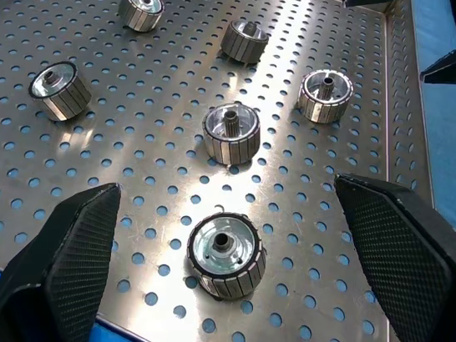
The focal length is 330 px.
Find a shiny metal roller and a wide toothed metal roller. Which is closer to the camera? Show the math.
Shiny metal roller: pixel (225, 248), depth ~ 17.9 cm
Wide toothed metal roller: pixel (58, 89), depth ~ 23.7 cm
Comparison: 17.9 < 23.7
Closer: shiny metal roller
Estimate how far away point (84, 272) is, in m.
0.076
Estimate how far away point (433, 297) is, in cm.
6.2
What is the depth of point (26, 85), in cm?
26.8
